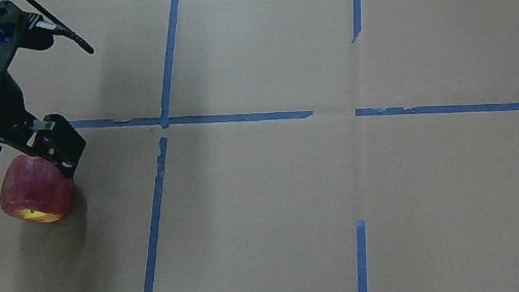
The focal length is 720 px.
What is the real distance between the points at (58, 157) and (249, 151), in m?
0.222
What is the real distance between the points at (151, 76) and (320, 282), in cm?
34.5
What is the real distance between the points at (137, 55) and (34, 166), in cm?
20.8
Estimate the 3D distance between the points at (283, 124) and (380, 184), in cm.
14.1
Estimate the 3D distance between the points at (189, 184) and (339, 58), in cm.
24.4
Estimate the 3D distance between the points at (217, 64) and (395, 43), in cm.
23.0
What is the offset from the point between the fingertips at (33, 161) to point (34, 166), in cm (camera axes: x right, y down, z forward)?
-0.1, 0.5, 0.5
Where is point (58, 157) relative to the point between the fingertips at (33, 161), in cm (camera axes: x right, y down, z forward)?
4.9, -0.7, -5.4
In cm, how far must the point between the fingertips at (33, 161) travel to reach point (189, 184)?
17.4
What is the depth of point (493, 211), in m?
0.826
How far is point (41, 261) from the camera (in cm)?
82.9
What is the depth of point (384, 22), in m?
0.936
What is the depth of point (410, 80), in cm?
89.9
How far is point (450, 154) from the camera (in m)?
0.858
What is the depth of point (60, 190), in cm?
81.2
